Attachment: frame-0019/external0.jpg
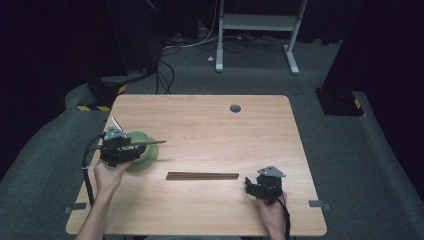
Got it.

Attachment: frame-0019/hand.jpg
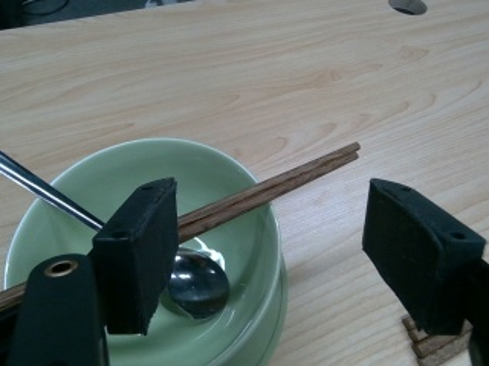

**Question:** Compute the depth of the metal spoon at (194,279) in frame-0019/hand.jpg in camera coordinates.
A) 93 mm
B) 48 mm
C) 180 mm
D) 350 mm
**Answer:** C)

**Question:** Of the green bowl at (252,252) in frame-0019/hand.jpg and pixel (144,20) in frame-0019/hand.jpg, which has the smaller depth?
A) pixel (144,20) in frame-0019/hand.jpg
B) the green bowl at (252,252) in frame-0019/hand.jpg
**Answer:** B)

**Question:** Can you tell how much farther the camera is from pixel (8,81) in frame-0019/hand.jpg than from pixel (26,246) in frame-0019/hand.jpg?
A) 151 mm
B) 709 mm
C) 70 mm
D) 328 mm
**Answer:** A)

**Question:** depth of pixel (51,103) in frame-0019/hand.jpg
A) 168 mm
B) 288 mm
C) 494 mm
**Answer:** B)

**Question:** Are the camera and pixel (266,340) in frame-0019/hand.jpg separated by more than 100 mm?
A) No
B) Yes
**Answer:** B)

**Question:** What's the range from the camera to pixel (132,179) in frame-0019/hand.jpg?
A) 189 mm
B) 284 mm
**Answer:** A)

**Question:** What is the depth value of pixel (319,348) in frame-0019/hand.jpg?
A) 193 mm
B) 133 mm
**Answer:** A)

